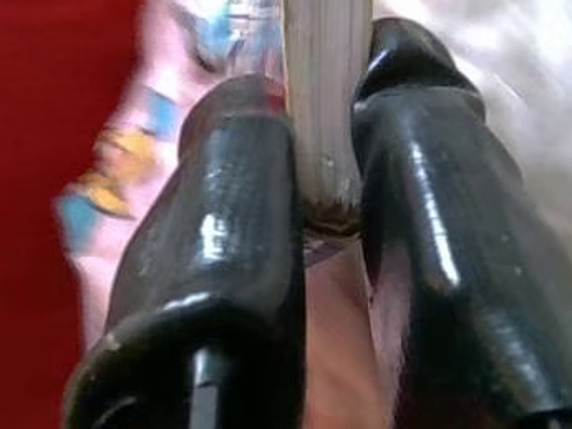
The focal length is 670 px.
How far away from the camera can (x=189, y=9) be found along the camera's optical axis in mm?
361

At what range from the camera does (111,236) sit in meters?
0.438

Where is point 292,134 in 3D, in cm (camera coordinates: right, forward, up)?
(0.1, 7.6, 0.9)

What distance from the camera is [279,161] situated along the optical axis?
0.068 meters

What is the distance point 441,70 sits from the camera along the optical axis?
77 mm

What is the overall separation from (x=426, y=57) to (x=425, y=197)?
22 mm

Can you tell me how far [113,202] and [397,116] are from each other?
40.3 cm

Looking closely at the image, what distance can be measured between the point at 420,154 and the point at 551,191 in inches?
5.74

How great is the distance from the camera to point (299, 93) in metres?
0.077

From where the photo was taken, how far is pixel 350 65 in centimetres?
7.6

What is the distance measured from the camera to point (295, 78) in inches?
3.02

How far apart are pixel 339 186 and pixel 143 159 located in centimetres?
37.5

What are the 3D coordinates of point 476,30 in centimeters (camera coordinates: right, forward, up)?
(7.0, 23.7, 6.8)

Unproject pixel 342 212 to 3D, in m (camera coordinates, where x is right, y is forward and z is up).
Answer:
(0.007, 0.083, 0.000)

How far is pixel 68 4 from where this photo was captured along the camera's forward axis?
0.806 m

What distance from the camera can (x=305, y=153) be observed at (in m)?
0.079
